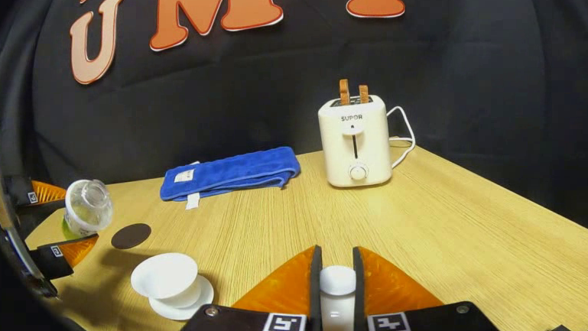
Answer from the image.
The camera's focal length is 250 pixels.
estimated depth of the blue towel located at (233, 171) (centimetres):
62.3
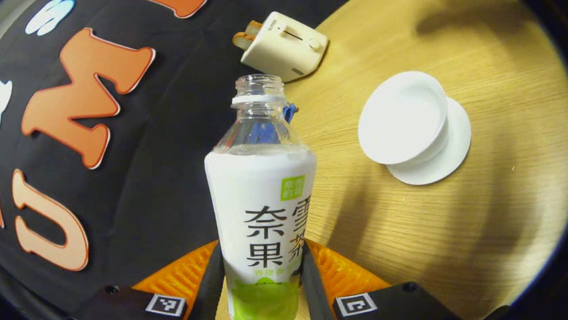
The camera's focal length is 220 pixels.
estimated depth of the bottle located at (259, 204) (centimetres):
9.1
